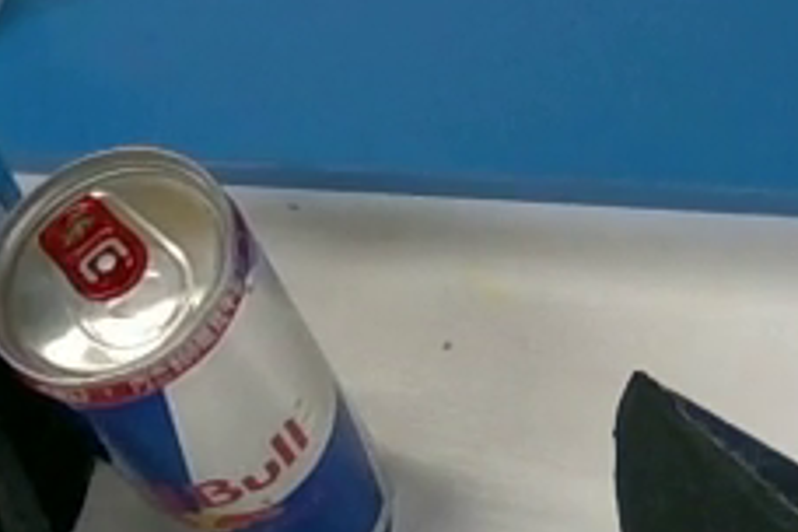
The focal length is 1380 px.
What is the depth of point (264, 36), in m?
0.445
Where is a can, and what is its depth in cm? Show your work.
Pixel: (138, 306)
Edge pixels: (120, 464), (286, 298)
Apparent size = sqrt((286 - 120)**2 + (464 - 298)**2) = 235 px
Real size ~ 4.6 cm
Depth = focal length * real size / apparent size = 1380 * 4.6 / 235 = 27.0 cm
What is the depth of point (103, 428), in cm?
26.1
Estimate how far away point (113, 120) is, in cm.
44.5
